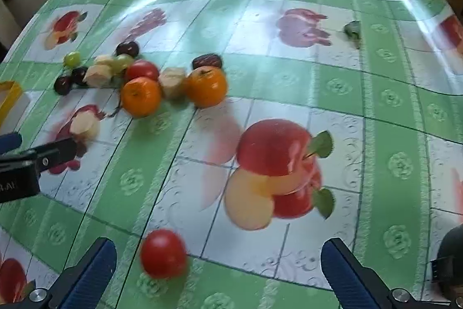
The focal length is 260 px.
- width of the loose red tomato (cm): 3
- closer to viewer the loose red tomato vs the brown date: loose red tomato
